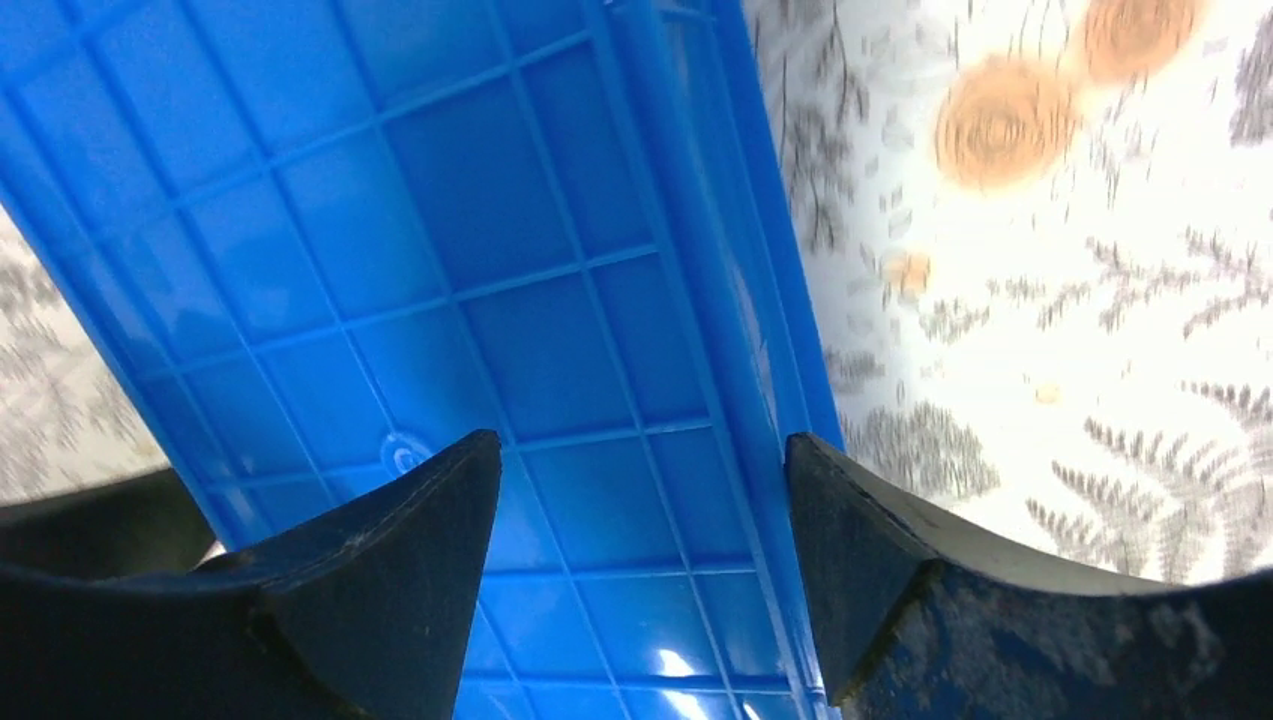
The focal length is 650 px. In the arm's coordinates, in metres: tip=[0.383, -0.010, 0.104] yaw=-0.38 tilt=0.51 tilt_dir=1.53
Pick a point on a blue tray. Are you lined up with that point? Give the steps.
Blue tray: pixel (404, 221)
Spot straight below the gripper: (639, 447)
Offset right in the picture ≈ -0.053 m
Offset up in the picture ≈ 0.050 m
Picture right, in the arm's axes = (cos(yaw), sin(yaw)) = (cos(-0.38), sin(-0.38)) = (0.929, -0.371)
Picture up, in the arm's axes = (-sin(yaw), cos(yaw)) = (0.371, 0.929)
Move = offset right · picture right + offset up · picture up = -0.053 · (0.929, -0.371) + 0.050 · (0.371, 0.929) = (-0.031, 0.066) m
Target = tip + move = (0.383, -0.010) + (-0.031, 0.066) = (0.352, 0.056) m
Distance to move = √((-0.031)² + 0.066²) = 0.073 m
Lined up (within 0.02 m)? 0.073 ≥ 0.02, so no
